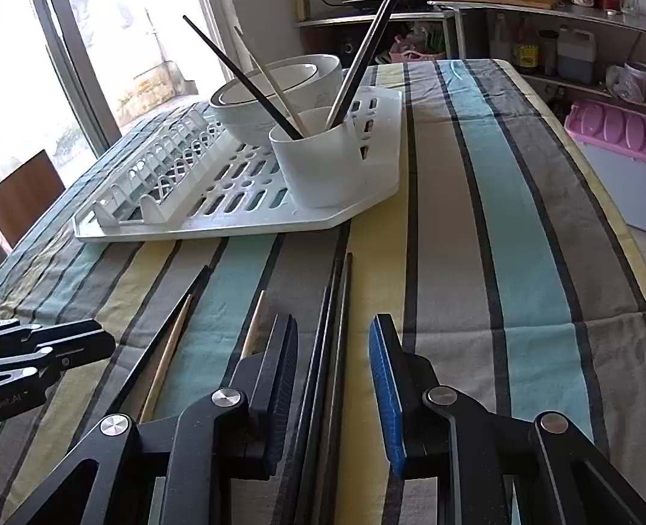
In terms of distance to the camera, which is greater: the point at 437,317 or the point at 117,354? The point at 117,354 is the farther one.
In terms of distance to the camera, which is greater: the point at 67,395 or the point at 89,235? The point at 89,235 is the farther one.
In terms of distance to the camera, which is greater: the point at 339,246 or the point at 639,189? The point at 639,189 is the farther one.
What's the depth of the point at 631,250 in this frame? It's roughly 198 mm from the lens.
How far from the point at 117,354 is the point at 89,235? Best guess: 188 mm.
